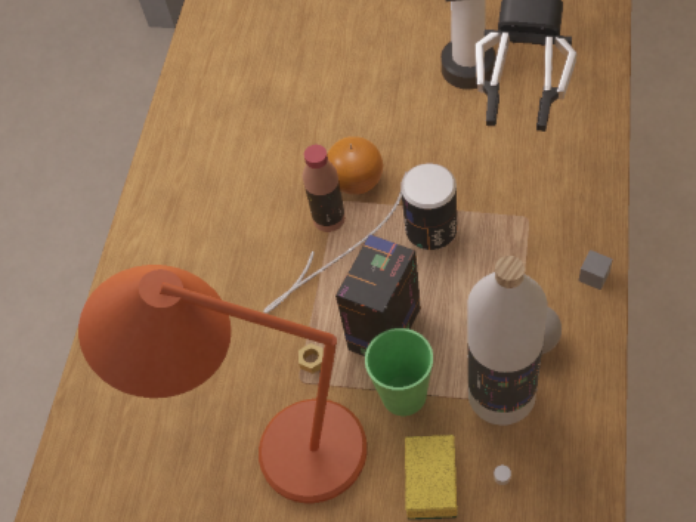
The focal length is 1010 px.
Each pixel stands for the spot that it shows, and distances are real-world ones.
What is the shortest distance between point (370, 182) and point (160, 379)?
0.544m

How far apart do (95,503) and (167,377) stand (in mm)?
366

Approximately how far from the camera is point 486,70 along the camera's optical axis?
1.544 meters

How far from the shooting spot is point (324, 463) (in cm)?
125.4

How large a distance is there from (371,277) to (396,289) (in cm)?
3.4

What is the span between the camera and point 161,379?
994 mm

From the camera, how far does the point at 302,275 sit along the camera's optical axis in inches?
55.64

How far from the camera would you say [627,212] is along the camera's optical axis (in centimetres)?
142.2

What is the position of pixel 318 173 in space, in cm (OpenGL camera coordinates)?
(-3.8, 11.5, -134.9)

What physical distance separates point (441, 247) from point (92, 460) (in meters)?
0.534

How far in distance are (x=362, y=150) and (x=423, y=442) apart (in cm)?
43.3

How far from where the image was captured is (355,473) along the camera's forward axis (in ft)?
4.084

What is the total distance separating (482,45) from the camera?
115.1 centimetres

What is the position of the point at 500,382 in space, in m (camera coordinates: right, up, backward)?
(0.176, -0.141, -1.163)

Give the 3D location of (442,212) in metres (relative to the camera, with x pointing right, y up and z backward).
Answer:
(0.126, 0.065, -1.341)

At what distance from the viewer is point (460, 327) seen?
134.9 centimetres

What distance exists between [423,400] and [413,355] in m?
0.058

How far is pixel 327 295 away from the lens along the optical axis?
1.398 metres
